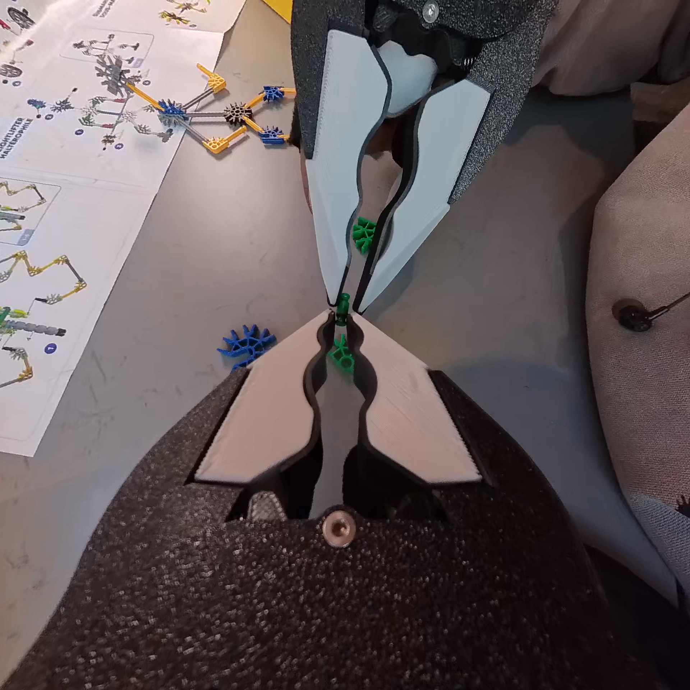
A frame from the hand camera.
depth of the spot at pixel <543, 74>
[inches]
9.2 in, roughly.
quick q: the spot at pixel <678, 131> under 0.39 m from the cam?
Yes.
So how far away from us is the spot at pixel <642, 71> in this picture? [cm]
Roughly 23.6 cm from the viewpoint.
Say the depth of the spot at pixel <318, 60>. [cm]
It's about 10.5 cm away.
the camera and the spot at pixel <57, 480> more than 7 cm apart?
Yes.
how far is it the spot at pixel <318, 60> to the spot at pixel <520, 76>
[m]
Around 0.077 m, point to point.
